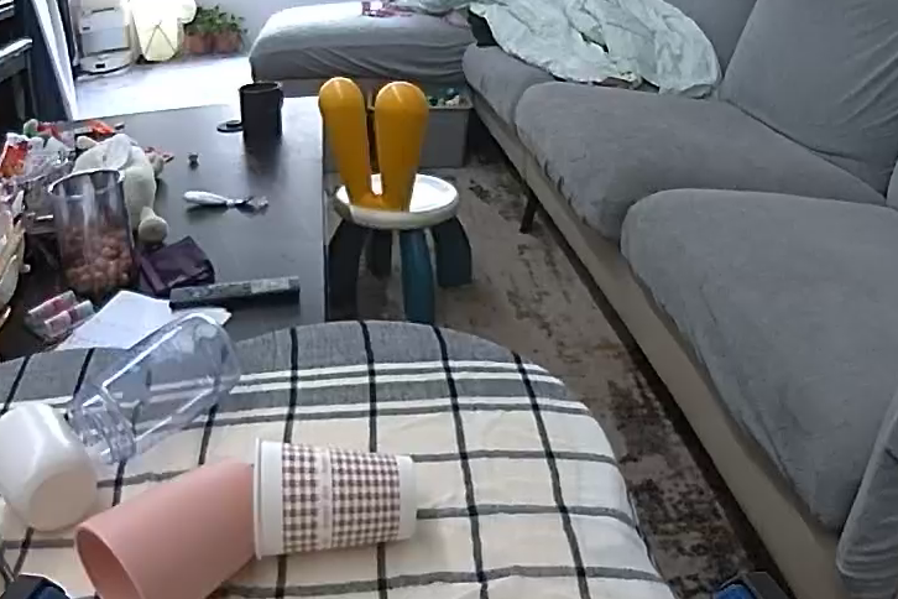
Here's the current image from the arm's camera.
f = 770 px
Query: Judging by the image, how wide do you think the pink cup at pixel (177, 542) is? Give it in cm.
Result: 6
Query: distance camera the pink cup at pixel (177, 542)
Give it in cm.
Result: 38
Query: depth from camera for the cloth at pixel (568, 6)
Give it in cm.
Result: 206
